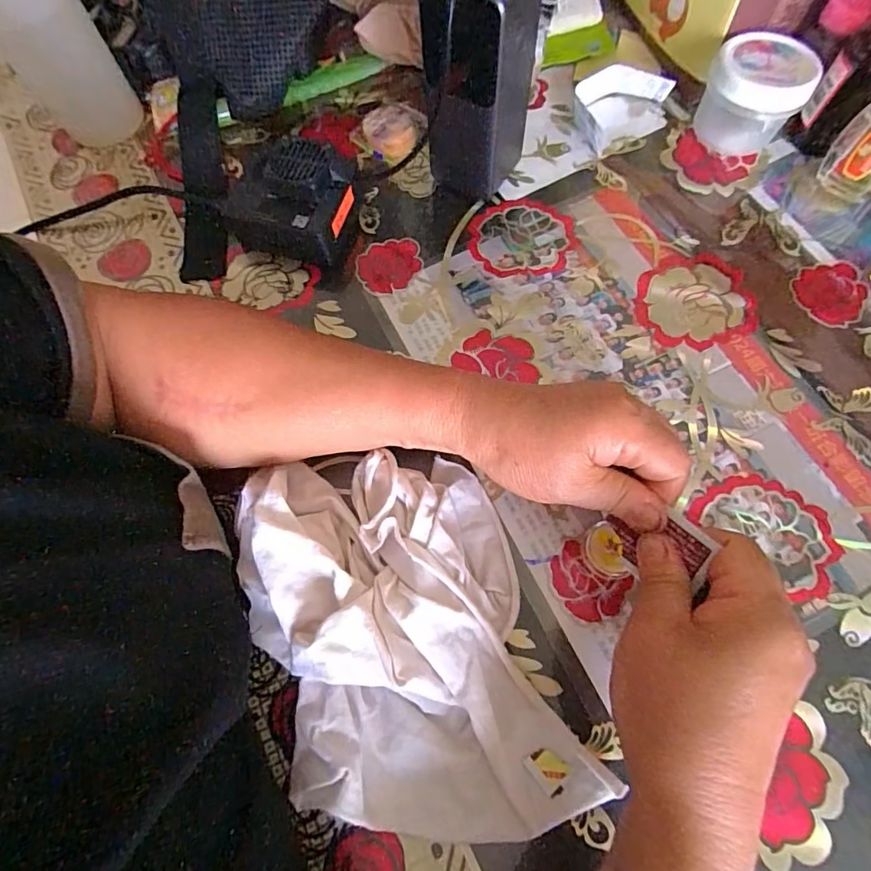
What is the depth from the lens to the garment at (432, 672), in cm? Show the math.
Edges: (304, 463), (481, 844)
True span parallel to the image plane ≈ 20.8 cm
Span in the image = √((481 − 304)² + (844 − 463)²) = 420 px
Focal length ≈ 480 px
Distance = focal length × true span / span in the image = 480 × 20.8 / 420 = 23.8 cm
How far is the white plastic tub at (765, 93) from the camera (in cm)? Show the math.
Edges: (784, 34), (723, 155)
True span parallel to the image plane ≈ 9.8 cm
Span in the image = √((784 − 723)² + (155 − 34)²) = 136 px
Distance = focal length × true span / span in the image = 480 × 9.8 / 136 = 34.6 cm
